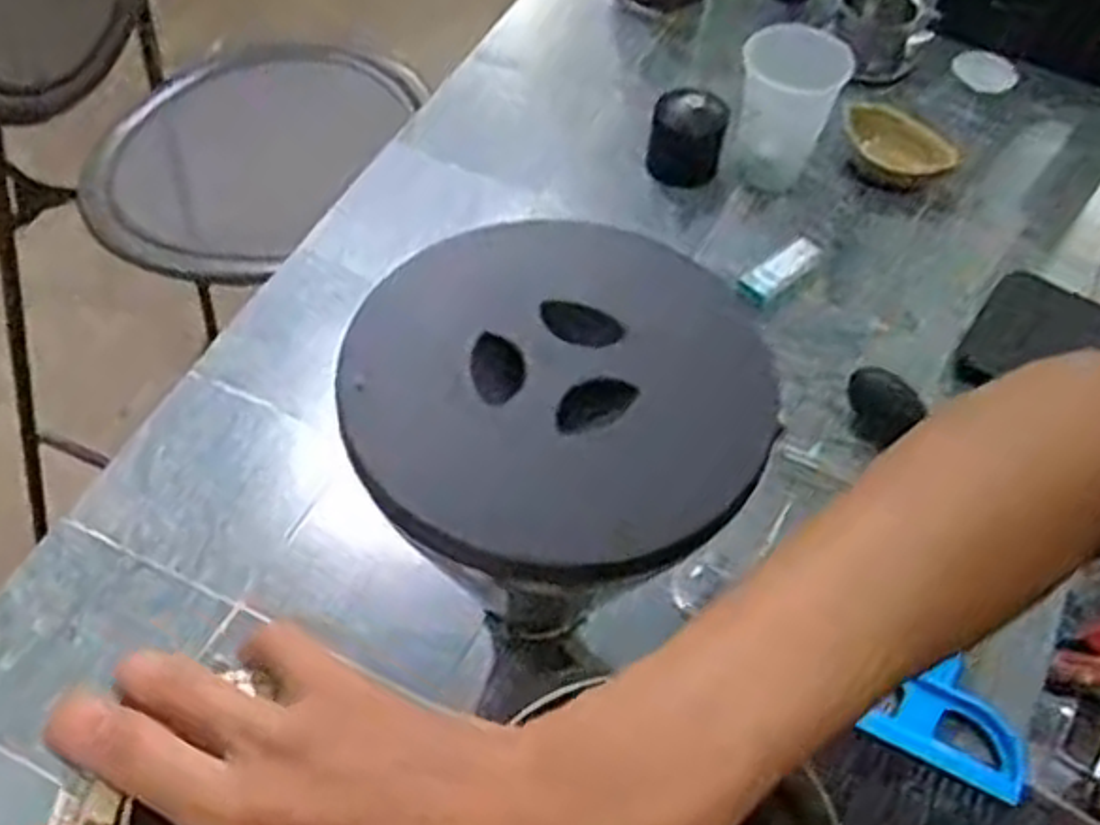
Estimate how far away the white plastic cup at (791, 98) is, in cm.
93.4
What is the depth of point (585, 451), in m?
0.516
